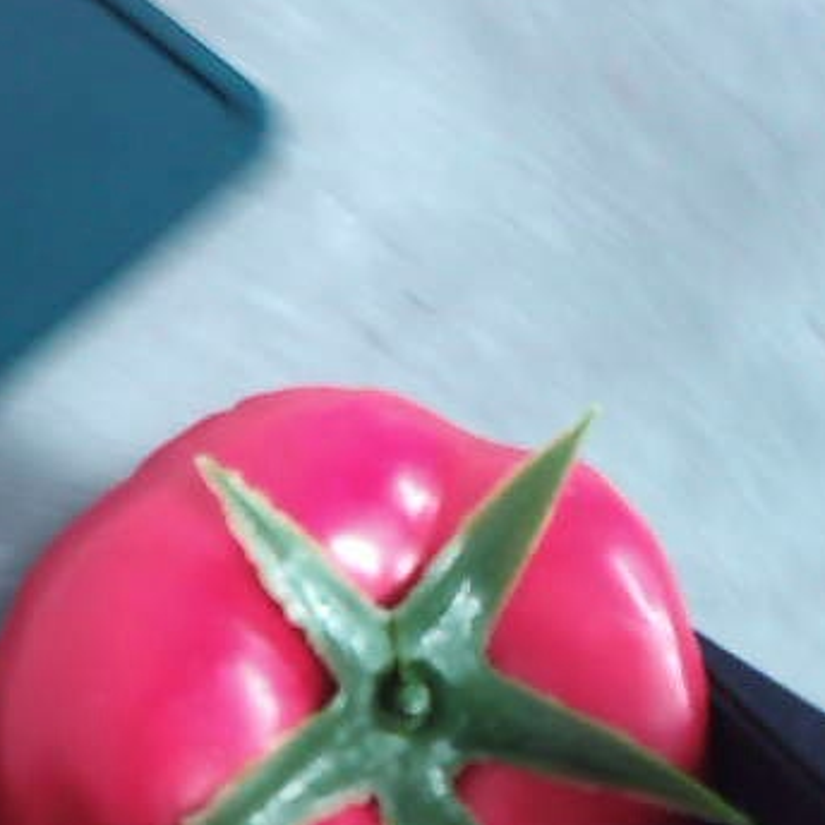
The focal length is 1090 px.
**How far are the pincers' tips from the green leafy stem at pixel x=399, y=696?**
Approx. 0.9 inches.

